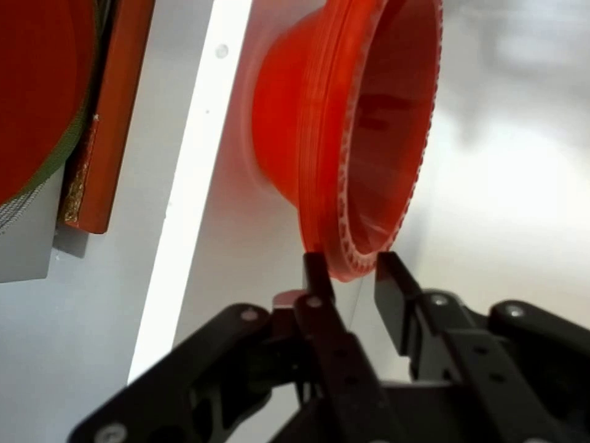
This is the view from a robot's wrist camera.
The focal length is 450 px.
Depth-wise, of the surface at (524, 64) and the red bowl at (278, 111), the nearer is the red bowl at (278, 111).
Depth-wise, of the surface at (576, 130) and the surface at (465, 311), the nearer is the surface at (465, 311).
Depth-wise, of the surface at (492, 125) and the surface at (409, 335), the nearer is the surface at (409, 335).
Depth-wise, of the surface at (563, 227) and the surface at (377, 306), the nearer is the surface at (377, 306).
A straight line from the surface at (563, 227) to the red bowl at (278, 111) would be 0.318 m long.
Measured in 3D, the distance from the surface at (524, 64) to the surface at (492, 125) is 0.058 m.
